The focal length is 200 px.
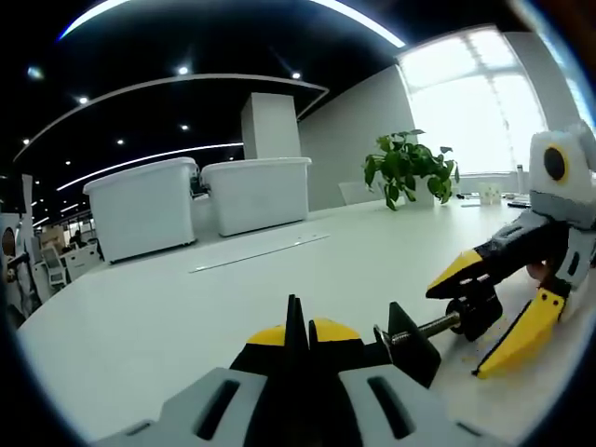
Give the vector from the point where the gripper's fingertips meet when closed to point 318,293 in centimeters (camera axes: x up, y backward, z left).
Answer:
(-1.9, -6.8, -1.6)

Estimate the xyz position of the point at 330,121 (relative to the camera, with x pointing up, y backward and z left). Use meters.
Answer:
(1.968, -3.321, -0.479)

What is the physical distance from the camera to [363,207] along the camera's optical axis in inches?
38.26

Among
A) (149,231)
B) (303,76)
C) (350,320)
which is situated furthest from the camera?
(303,76)

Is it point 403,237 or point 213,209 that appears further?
point 213,209

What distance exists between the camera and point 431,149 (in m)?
1.885

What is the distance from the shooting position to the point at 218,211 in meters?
0.610

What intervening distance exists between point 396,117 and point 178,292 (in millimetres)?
2835

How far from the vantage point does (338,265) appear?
10.27 inches

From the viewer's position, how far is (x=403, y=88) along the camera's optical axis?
73.68 inches

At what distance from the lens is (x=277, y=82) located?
8.575 feet

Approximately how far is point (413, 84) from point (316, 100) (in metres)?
2.014

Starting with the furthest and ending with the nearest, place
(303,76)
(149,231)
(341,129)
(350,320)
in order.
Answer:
(341,129) → (303,76) → (149,231) → (350,320)

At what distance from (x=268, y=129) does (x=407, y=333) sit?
122.67 inches

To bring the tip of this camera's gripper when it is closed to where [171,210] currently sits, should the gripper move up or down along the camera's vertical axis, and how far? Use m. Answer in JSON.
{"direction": "up", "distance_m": 0.098}

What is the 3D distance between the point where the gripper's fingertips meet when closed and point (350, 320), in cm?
4.8

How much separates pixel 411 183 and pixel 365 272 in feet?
1.972

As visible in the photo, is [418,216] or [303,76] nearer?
[418,216]

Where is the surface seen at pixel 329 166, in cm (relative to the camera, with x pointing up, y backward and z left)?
(113.7, -360.9, -46.5)

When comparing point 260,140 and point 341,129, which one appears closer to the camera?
point 260,140

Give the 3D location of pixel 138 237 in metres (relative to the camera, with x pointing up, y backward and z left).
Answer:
(-0.035, -0.458, 0.529)

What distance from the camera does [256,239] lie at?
1.693ft

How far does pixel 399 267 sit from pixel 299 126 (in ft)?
15.366

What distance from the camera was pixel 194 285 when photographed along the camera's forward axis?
0.796ft

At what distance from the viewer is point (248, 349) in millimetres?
71

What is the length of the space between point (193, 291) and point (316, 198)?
405.5 centimetres

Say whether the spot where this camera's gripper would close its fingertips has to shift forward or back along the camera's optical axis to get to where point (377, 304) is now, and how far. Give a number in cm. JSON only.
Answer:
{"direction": "forward", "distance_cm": 3.1}
